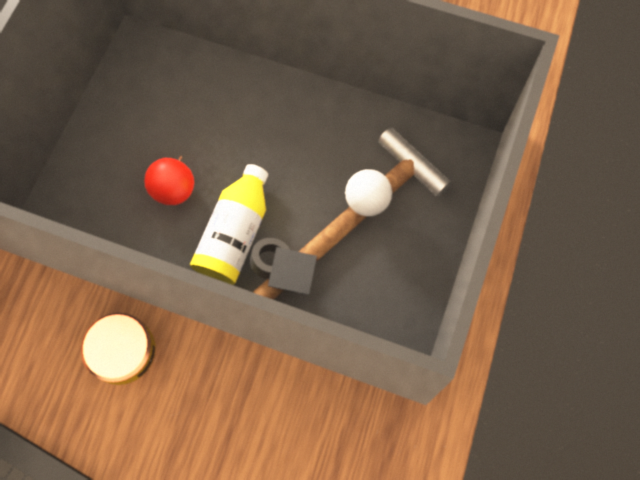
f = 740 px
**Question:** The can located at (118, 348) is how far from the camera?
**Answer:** 89.3 centimeters

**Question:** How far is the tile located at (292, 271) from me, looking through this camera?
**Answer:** 89.9 centimeters

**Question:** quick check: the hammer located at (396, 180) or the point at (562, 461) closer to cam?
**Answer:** the hammer located at (396, 180)

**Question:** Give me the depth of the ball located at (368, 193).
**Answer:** 90.1 centimeters

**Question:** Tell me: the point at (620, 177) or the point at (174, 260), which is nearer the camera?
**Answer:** the point at (174, 260)

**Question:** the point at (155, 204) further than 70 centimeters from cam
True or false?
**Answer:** true

